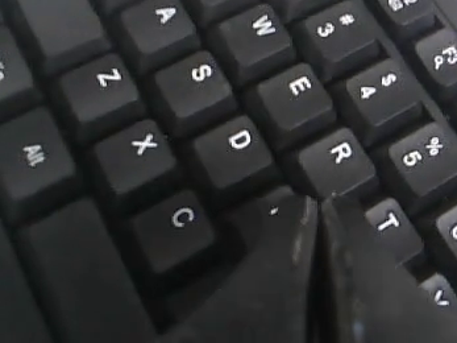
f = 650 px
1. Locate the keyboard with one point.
column 154, row 82
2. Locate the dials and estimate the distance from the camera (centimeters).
I can't find the dials in this picture.
